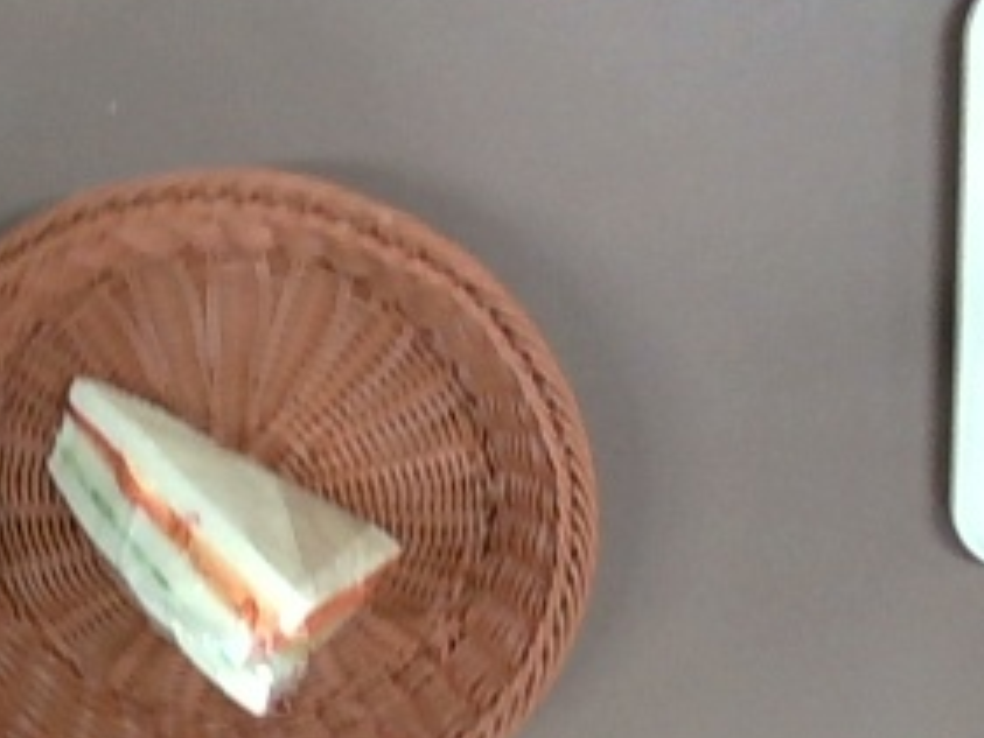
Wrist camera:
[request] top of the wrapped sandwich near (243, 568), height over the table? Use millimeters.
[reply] 127
